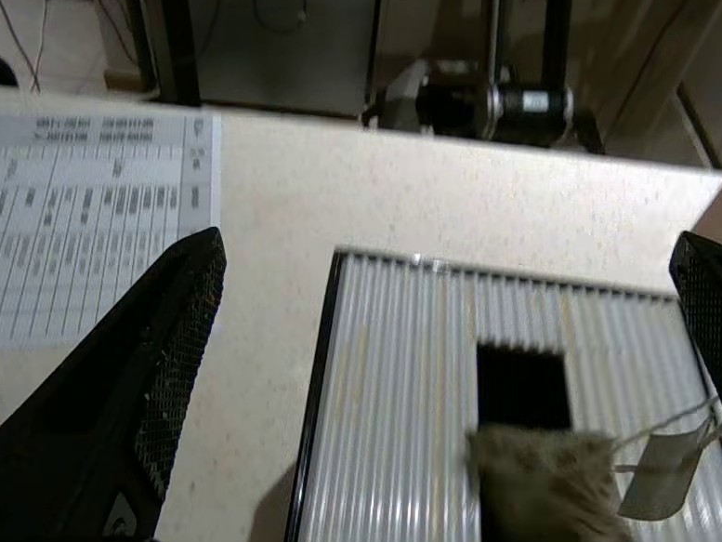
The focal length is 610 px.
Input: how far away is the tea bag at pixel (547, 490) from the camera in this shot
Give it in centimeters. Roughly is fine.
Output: 16
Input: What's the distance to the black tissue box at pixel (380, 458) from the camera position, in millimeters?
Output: 169
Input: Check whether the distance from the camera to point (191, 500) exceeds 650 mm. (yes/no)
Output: no
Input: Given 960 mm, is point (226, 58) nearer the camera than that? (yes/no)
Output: no
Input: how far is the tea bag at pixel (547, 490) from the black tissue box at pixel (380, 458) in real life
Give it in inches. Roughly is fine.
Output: 2
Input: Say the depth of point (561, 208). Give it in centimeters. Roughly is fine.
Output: 46
